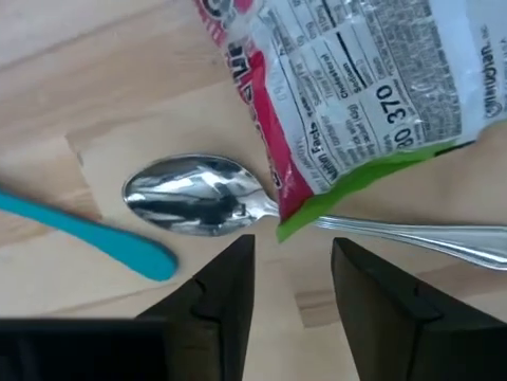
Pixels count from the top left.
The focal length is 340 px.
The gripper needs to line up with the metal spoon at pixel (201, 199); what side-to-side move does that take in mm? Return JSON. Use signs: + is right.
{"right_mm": -37}

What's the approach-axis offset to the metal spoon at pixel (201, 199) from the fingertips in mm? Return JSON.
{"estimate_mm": 40}

